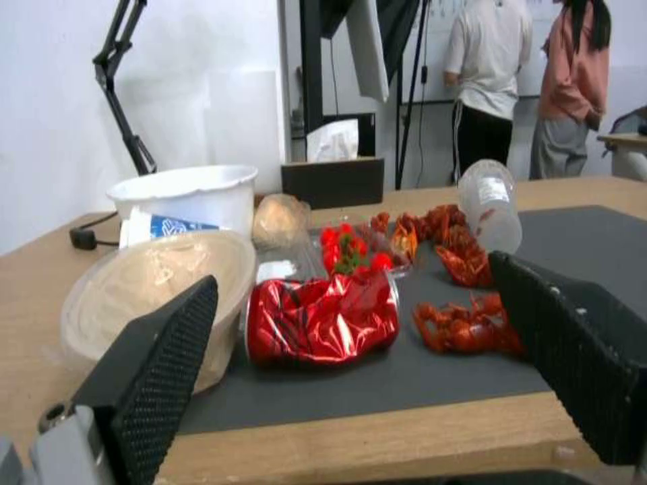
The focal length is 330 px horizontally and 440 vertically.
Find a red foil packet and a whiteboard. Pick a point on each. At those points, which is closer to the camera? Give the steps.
Red foil packet: pixel (324, 322), depth ≈ 27.9 cm
Whiteboard: pixel (443, 22), depth ≈ 235.4 cm
Comparison: 27.9 < 235.4
Closer to the camera: red foil packet
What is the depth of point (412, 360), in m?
0.283
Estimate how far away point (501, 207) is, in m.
0.437
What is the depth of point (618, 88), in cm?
255.9
